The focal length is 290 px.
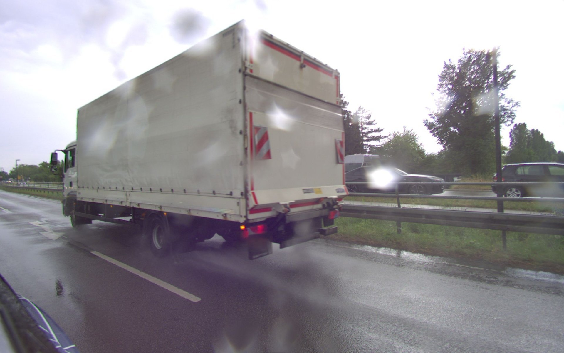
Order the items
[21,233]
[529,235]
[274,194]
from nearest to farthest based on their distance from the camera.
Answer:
[274,194]
[529,235]
[21,233]

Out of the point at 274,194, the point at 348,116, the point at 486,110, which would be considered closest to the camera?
the point at 348,116

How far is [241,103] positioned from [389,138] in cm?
190

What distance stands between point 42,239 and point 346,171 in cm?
812

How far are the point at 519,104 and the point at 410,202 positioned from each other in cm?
2970

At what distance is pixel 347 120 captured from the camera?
2781 millimetres

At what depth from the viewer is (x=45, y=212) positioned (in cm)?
1430

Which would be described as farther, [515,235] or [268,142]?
[515,235]

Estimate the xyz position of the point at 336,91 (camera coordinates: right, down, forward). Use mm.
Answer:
(569, -788, 2826)

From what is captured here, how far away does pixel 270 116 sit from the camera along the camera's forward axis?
135 inches

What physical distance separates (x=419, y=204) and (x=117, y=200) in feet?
19.2

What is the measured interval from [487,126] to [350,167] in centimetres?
3006

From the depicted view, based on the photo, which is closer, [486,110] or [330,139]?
[330,139]

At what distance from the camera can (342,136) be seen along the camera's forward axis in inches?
111

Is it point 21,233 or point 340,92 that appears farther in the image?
point 21,233

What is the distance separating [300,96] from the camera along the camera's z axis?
3.16 meters

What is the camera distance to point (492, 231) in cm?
668

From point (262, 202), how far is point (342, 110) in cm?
141

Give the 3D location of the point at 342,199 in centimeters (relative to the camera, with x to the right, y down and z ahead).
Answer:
(62, 22, 281)

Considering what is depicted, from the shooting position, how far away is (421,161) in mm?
4646

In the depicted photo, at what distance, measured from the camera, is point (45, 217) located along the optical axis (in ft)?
39.4

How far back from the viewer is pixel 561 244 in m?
5.72

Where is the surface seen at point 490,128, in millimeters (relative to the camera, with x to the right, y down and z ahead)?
(19957, -4265, 27522)
